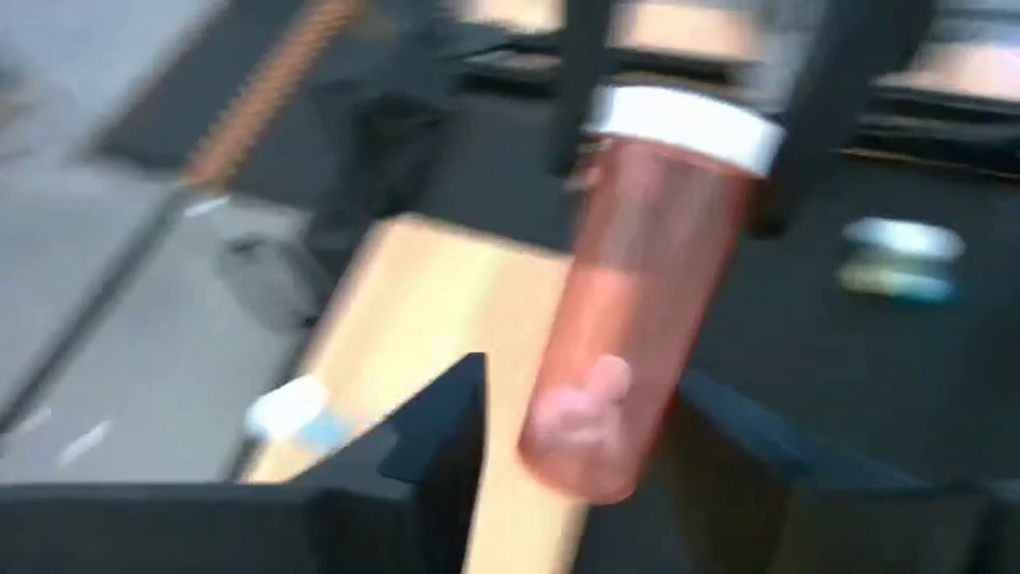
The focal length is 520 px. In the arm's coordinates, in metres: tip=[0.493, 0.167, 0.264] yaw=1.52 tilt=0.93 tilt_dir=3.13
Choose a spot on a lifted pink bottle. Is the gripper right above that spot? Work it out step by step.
Lifted pink bottle: at (628, 319)
Going straight down, the gripper lands at: (561, 382)
Error right in the picture ≈ 0.008 m
Error up in the picture ≈ -0.005 m (as if seen from straight overhead; perspective puts the point's pixel above the landing spot)
Picture right, in the arm's axes = (cos(yaw), sin(yaw)) = (cos(1.52), sin(1.52)) = (0.051, 0.999)
Picture up, in the arm's axes = (-sin(yaw), cos(yaw)) = (-0.999, 0.051)
Move = error right × picture right + error up × picture up = 0.008 × (0.051, 0.999) + (-0.005) × (-0.999, 0.051) = (0.005, 0.008) m
New position = tip + move = (0.493, 0.167) + (0.005, 0.008) = (0.498, 0.175) m
Distance to move = √(0.005² + 0.008²) = 0.009 m
Lined up (within 0.02 m)? 0.009 < 0.02, so yes
